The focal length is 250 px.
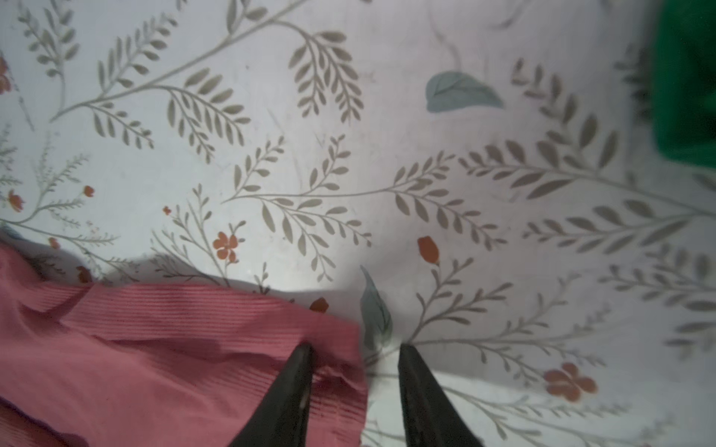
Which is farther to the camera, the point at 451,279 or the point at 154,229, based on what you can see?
the point at 154,229

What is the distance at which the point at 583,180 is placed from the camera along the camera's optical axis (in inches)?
2.95

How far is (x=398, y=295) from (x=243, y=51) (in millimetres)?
103

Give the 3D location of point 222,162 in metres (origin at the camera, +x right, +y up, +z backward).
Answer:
(-0.055, 0.021, -0.103)

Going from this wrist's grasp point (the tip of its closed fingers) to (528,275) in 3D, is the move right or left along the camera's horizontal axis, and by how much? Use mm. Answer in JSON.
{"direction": "right", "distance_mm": 59}

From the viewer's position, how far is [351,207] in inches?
3.69

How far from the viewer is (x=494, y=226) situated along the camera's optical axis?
0.083 m

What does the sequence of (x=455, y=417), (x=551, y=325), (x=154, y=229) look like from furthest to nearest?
1. (x=154, y=229)
2. (x=551, y=325)
3. (x=455, y=417)

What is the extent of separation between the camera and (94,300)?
0.393 feet

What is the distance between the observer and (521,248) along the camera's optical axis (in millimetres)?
83

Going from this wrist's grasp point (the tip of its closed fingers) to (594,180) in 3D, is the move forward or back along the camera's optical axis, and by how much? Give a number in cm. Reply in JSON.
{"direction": "back", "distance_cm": 2.0}

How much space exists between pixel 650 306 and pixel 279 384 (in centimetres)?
11.5

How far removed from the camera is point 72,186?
0.127m

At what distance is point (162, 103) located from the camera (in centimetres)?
10.5

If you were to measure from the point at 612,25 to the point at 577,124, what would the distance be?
0.024 meters

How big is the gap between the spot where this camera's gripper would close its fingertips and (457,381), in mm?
41

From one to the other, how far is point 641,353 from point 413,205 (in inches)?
3.33

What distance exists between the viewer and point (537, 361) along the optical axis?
0.088 meters

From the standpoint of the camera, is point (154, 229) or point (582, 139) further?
point (154, 229)

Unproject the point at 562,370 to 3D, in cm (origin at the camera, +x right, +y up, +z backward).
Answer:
(7.2, -5.0, -8.7)

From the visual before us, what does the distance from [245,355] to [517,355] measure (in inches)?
4.38

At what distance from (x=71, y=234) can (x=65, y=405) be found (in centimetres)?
11.4

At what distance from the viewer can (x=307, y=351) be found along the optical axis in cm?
9.0

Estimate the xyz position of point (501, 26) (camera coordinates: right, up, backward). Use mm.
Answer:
(42, 52, -73)

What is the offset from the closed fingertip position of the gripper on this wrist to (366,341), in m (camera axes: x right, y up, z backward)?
(0.005, 0.003, -0.009)

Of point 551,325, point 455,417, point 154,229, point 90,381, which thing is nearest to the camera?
point 455,417
